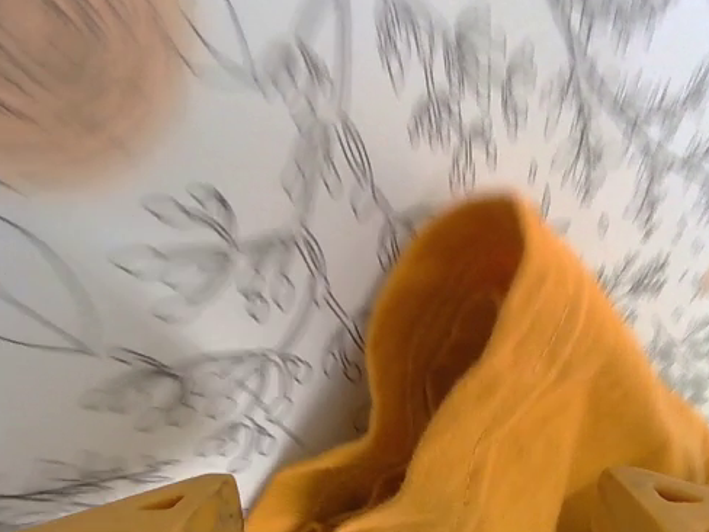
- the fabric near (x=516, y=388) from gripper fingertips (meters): 0.026
